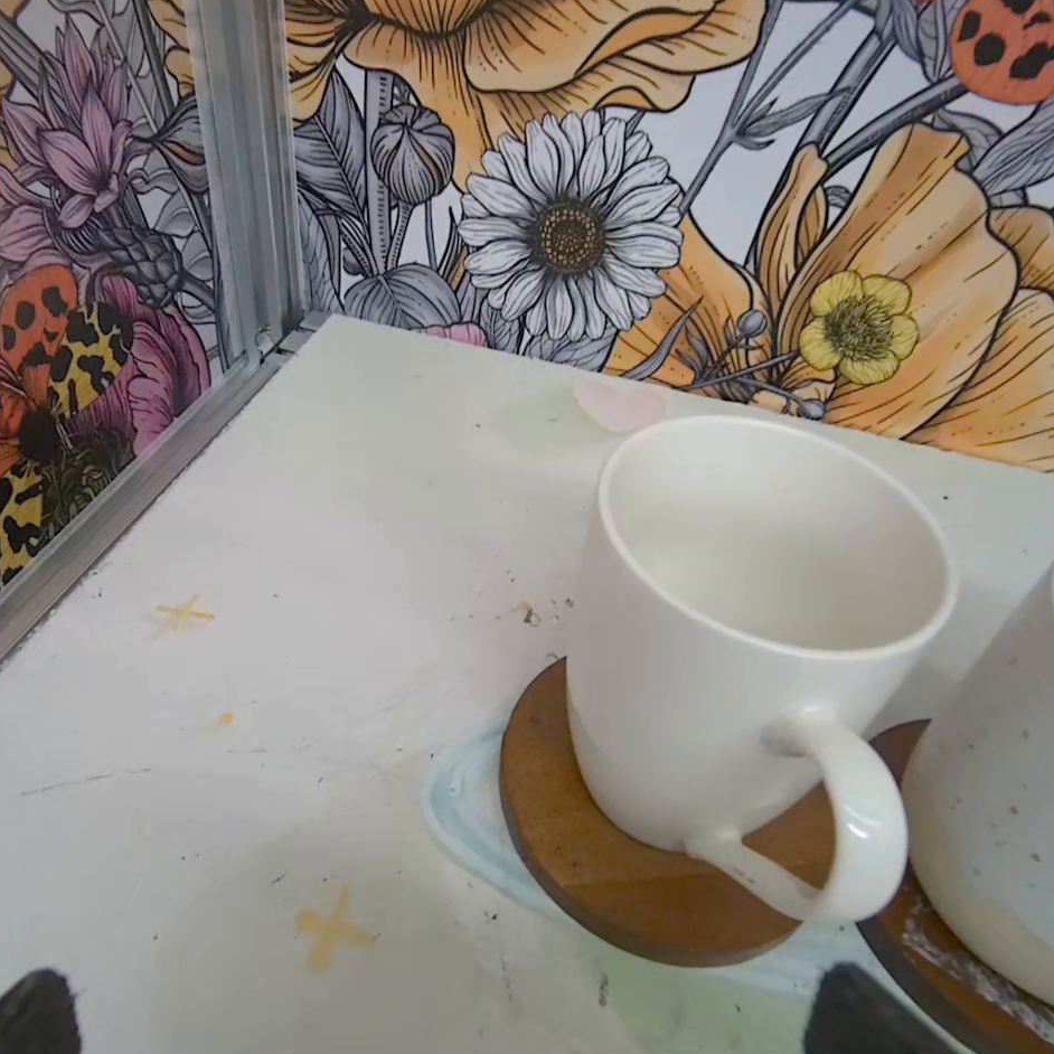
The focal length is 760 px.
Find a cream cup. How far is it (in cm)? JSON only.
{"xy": [737, 637], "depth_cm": 14.9}
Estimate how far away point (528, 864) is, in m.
0.232
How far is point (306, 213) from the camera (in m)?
0.483
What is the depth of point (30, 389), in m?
0.353
